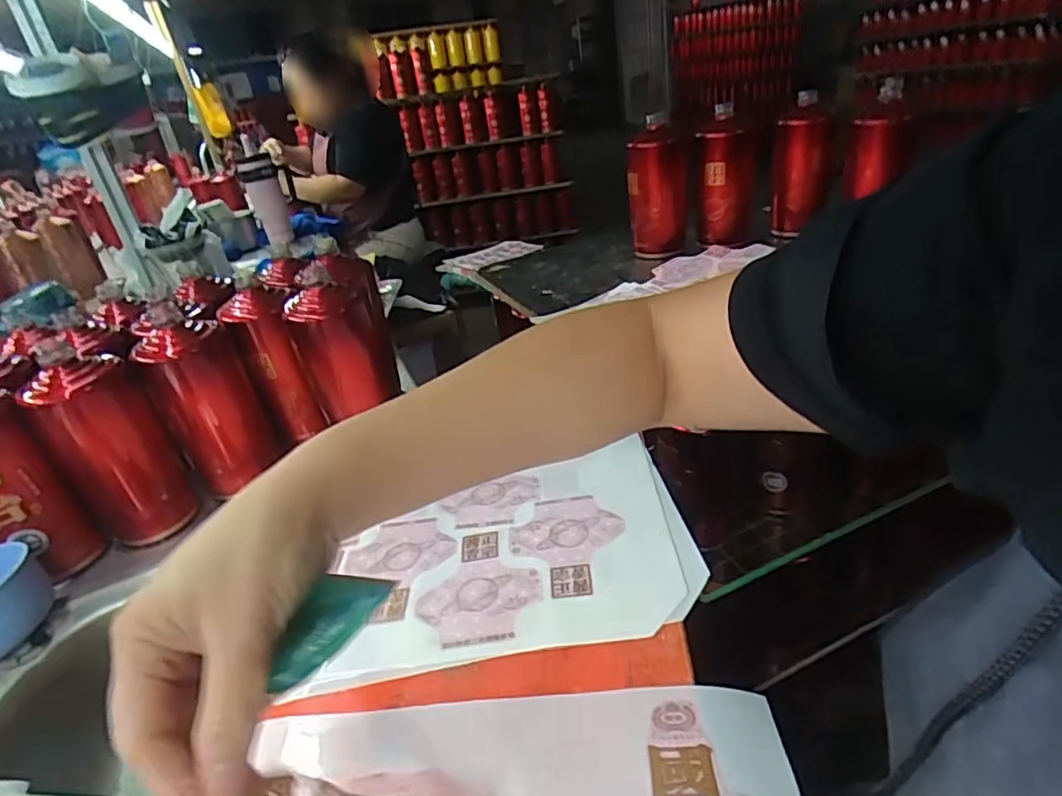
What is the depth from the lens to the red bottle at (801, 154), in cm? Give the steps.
Opposite edges: (807, 89), (795, 236)
Real span parallel to the image plane ≈ 20.9 cm
Span in the image = √((807 − 795)² + (236 − 89)²) = 147 px
Focal length ≈ 600 px
Depth = focal length × real span / span in the image = 600 × 20.9 / 147 = 85.3 cm
